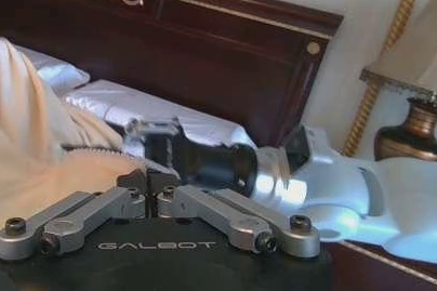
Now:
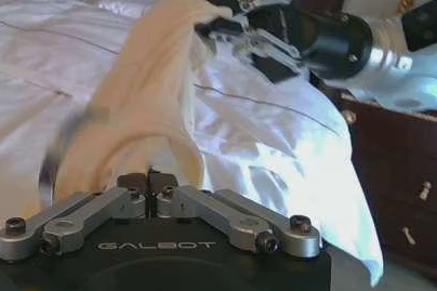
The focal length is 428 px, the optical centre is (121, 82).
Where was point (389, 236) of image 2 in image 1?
out of view
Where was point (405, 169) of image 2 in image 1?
out of view
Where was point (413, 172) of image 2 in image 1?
out of view
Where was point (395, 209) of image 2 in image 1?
out of view
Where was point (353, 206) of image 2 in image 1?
out of view
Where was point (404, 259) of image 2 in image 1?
out of view
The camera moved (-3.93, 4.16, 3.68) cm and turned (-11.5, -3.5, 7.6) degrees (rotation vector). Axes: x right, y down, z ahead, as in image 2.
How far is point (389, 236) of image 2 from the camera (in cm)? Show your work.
In image 1: out of view, so can't triangulate
Estimated depth: about 132.9 cm
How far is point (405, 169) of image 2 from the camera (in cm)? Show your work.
In image 1: out of view, so can't triangulate
Estimated depth: about 124.1 cm
